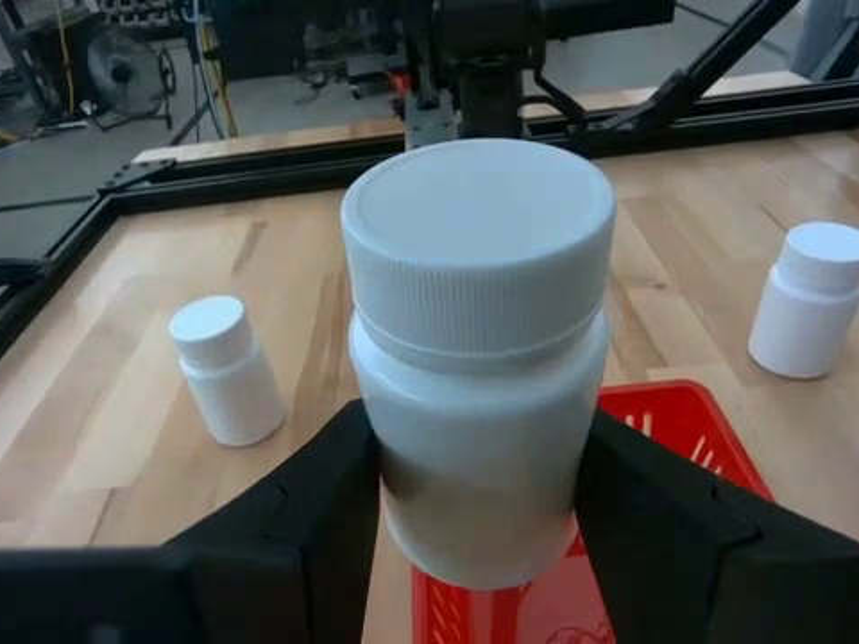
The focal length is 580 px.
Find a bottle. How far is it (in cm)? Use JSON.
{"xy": [478, 217], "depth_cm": 6.9}
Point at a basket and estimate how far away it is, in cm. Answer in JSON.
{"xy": [546, 610], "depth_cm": 21.3}
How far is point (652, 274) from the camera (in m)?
0.376
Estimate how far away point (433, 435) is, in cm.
7.6
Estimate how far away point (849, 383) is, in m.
0.284
